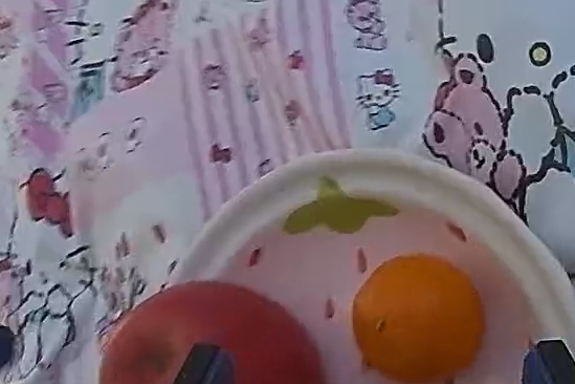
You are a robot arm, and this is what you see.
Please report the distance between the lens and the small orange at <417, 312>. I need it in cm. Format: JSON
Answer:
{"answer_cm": 19.7}
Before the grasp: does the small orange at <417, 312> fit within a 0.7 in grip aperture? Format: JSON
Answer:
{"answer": false}
